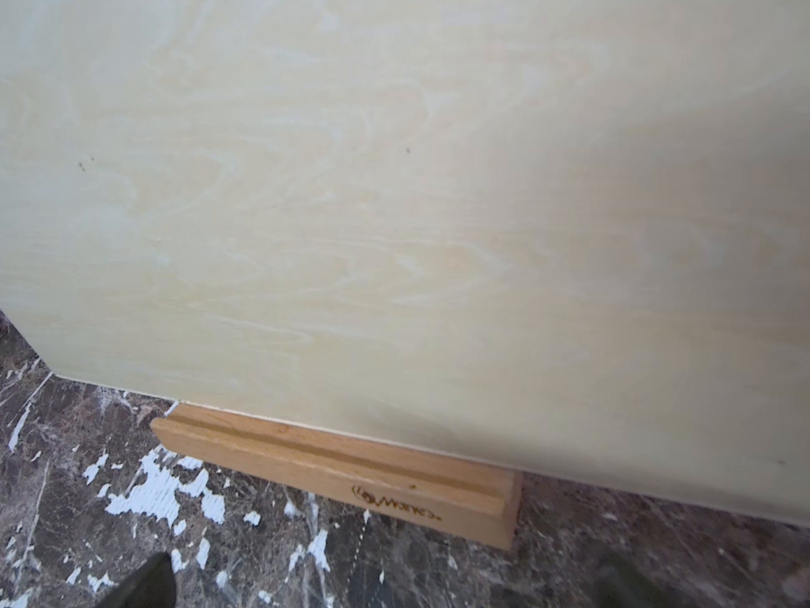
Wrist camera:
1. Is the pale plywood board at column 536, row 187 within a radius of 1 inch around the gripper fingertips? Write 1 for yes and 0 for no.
0
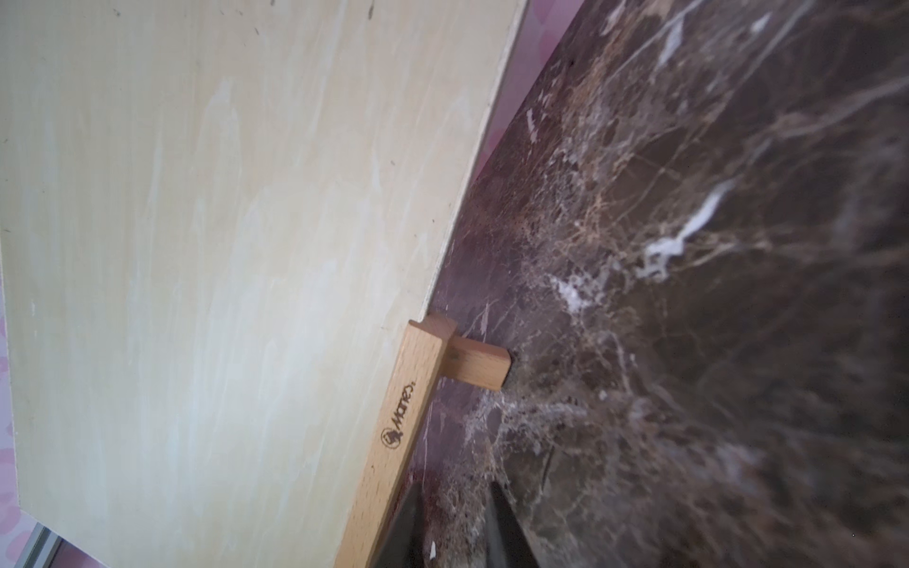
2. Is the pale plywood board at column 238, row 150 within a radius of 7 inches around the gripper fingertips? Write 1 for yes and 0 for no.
1
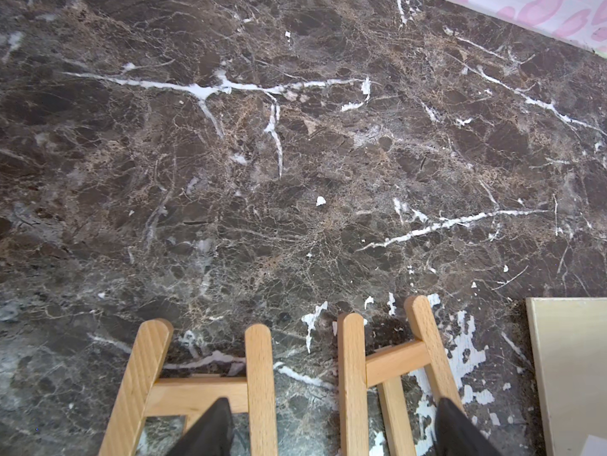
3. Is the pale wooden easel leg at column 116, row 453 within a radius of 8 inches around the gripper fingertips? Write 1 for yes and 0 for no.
1
